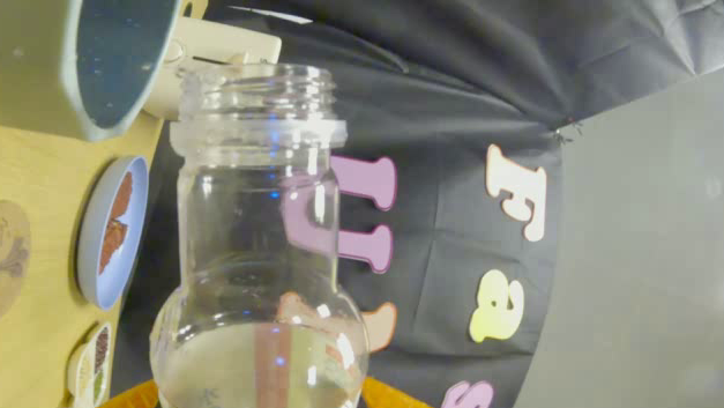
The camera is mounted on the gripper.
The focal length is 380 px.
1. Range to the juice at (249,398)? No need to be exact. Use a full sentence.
Relative to the camera, the juice at (249,398) sits at a depth of 8 cm.
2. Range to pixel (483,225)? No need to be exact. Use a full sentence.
Relative to the camera, pixel (483,225) sits at a depth of 118 cm.
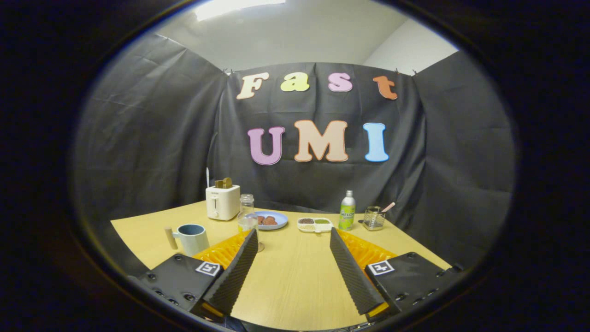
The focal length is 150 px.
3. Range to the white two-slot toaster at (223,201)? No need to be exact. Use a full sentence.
Relative to the camera, the white two-slot toaster at (223,201) sits at a depth of 61 cm.
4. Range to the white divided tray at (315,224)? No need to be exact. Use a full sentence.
Relative to the camera, the white divided tray at (315,224) sits at a depth of 63 cm.
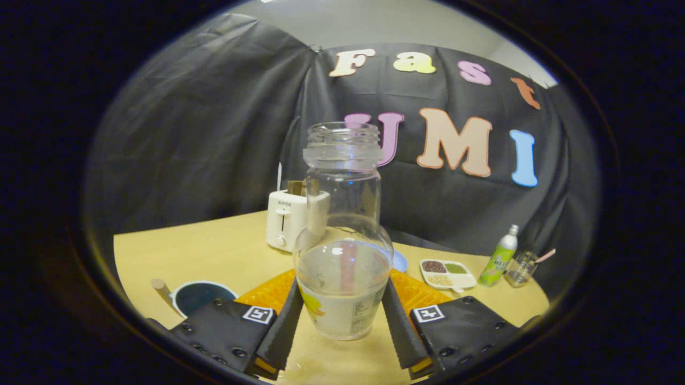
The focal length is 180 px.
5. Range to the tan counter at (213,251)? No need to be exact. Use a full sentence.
Relative to the camera, the tan counter at (213,251) sits at a depth of 35 cm.
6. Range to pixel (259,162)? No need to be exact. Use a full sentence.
Relative to the camera, pixel (259,162) sits at a depth of 86 cm.
